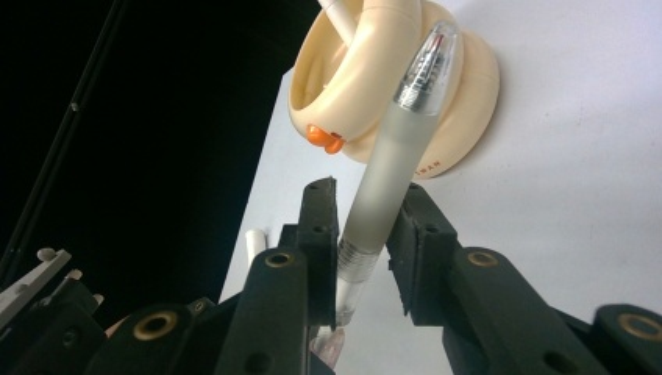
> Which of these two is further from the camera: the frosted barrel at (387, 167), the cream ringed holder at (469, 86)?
The cream ringed holder, by depth.
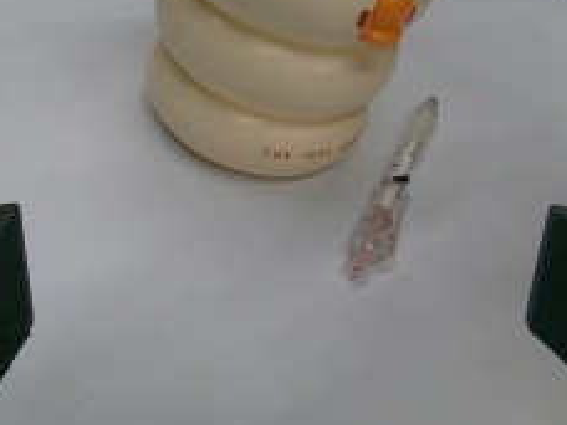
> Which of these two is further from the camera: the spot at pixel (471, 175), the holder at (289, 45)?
The spot at pixel (471, 175), by depth.
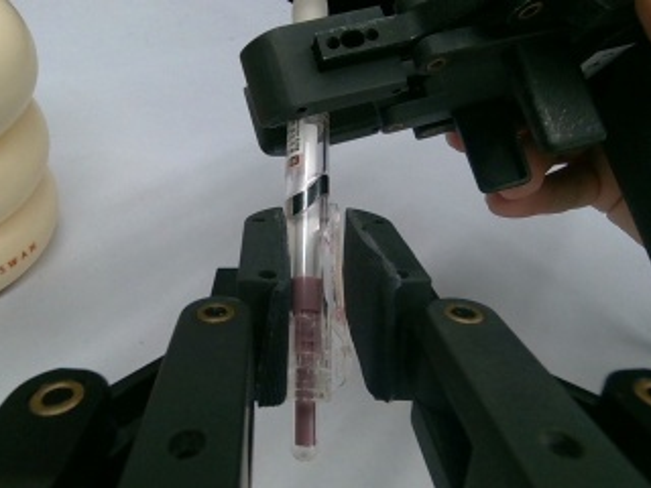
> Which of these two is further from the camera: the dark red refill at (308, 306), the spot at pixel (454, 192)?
The spot at pixel (454, 192), by depth.
